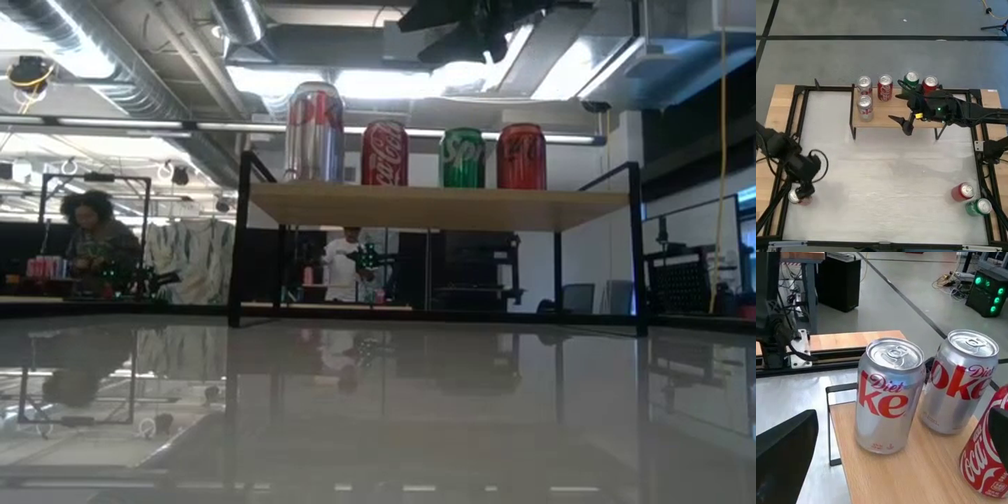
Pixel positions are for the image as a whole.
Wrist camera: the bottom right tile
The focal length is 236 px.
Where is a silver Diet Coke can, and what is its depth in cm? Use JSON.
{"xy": [890, 394], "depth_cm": 20.9}
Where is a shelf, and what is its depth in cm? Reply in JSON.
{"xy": [933, 478], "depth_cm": 26.1}
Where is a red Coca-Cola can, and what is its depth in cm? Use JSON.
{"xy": [983, 459], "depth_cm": 22.4}
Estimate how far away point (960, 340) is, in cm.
25.1
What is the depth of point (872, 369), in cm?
20.5
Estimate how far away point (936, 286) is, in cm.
402.2
